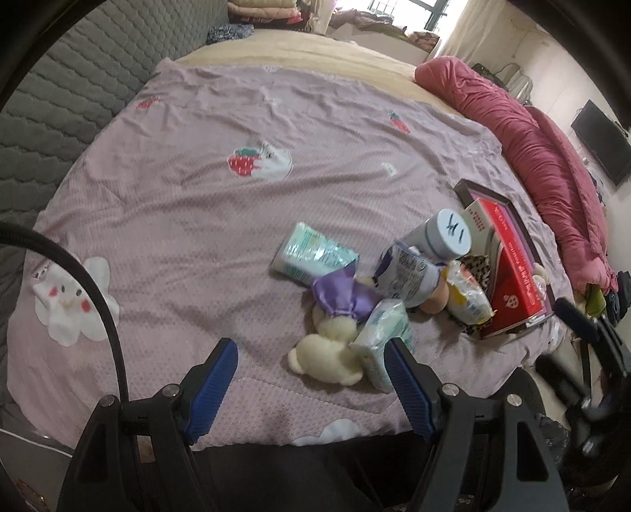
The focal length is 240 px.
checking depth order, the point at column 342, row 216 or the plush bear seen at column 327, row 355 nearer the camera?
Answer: The plush bear seen at column 327, row 355
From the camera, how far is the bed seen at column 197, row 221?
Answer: Around 23.5 centimeters
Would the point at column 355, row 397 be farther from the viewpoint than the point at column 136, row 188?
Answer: No
